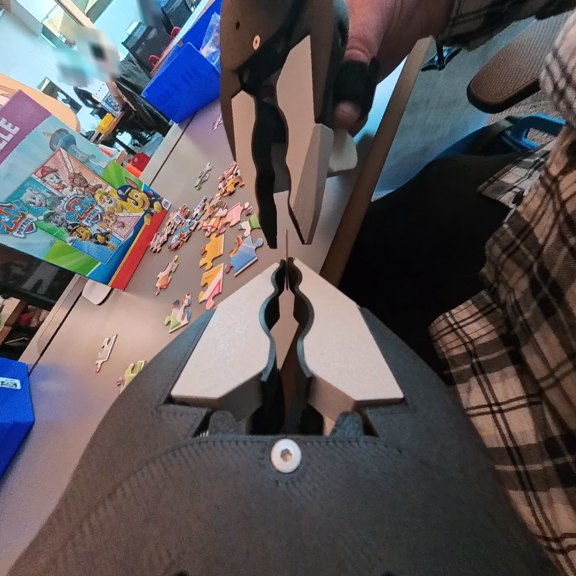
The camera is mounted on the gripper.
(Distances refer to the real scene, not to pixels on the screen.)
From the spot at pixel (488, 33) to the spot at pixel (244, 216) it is 25.4cm.
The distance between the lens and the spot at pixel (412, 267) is 27.5cm.
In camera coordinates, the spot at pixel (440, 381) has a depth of 6.8cm.
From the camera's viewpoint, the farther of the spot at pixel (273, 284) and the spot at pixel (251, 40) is the spot at pixel (251, 40).
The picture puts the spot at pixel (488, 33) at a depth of 18.6cm.
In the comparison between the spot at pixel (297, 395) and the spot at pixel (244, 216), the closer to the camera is the spot at pixel (297, 395).
